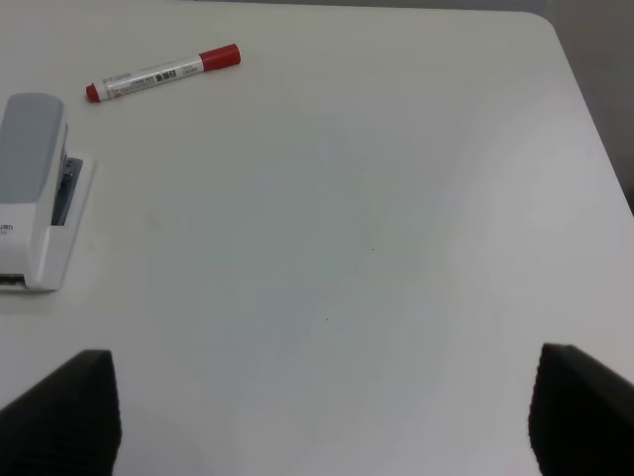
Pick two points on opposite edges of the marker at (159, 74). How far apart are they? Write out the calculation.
Actual size ~ 14.8 cm
Edges: (86, 95), (239, 53)
Apparent size = sqrt((239 - 86)**2 + (95 - 53)**2) = 159 px
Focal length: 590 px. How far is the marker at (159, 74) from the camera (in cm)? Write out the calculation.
Depth = focal length * actual size / apparent size = 590 * 14.8 / 159 = 54.9 cm
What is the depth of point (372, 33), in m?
0.63
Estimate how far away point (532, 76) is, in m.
0.59
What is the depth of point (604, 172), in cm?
51.6
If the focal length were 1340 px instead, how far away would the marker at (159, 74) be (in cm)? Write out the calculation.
Depth = focal length * actual size / apparent size = 1340 * 14.8 / 159 = 124.7 cm
